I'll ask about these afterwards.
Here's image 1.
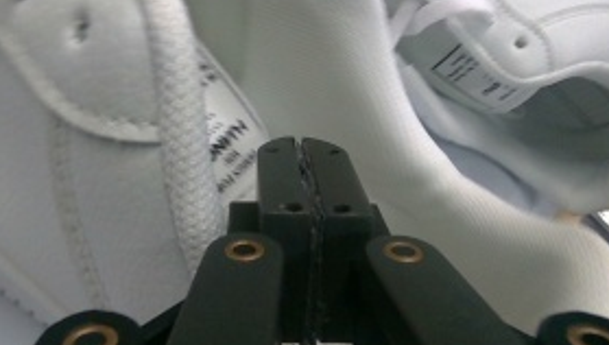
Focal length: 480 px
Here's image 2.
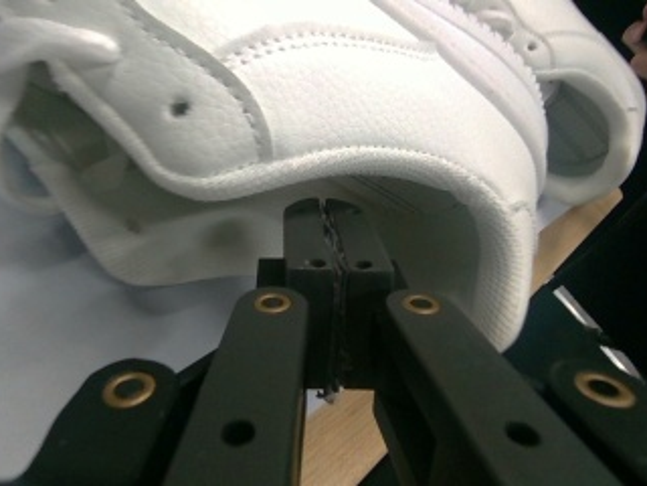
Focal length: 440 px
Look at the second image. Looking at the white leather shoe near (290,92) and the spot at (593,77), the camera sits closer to the white leather shoe near (290,92).
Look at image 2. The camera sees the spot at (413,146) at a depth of 0.101 metres.
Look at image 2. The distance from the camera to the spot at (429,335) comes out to 0.071 metres.
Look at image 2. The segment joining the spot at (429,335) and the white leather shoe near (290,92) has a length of 0.056 metres.
